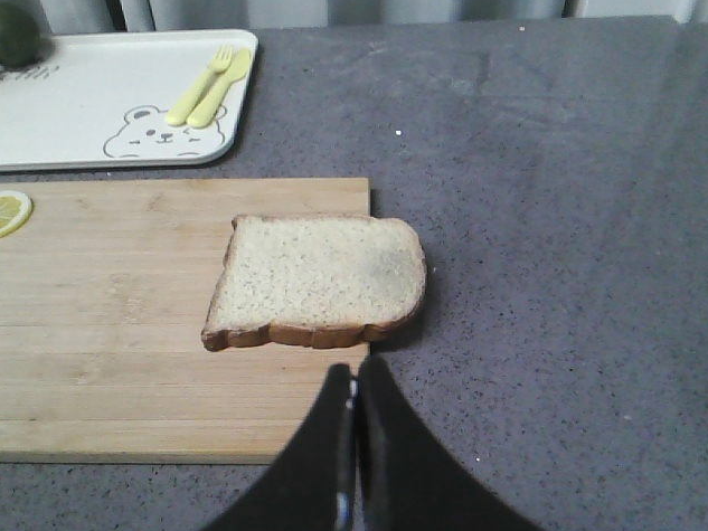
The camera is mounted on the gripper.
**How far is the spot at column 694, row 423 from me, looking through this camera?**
31.8 centimeters.

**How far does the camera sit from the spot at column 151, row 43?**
67.5 centimeters.

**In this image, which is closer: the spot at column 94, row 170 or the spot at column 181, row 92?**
The spot at column 94, row 170.

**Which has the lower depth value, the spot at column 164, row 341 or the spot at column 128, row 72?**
The spot at column 164, row 341.

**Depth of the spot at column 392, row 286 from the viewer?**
35.5 centimeters.

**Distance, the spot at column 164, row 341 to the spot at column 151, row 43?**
47.2 centimeters.

